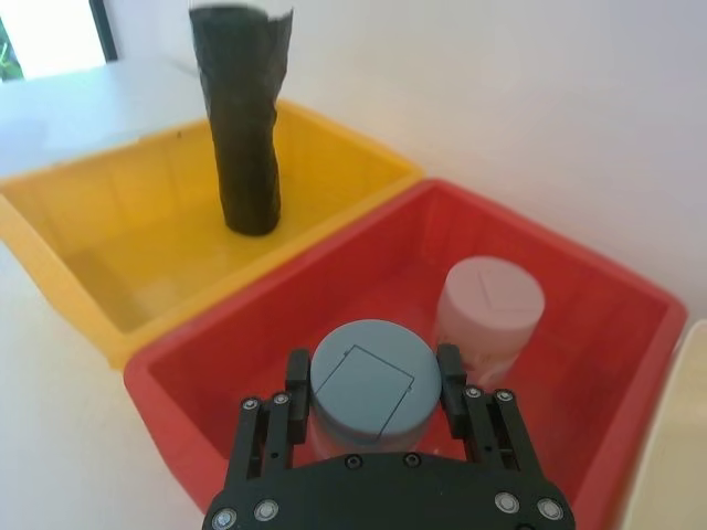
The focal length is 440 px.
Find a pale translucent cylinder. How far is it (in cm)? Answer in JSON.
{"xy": [492, 305], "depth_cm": 21.3}
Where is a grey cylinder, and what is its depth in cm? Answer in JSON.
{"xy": [365, 381], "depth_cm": 16.5}
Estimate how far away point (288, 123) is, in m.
0.393
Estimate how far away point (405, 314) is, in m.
0.310
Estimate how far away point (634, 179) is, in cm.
29.9
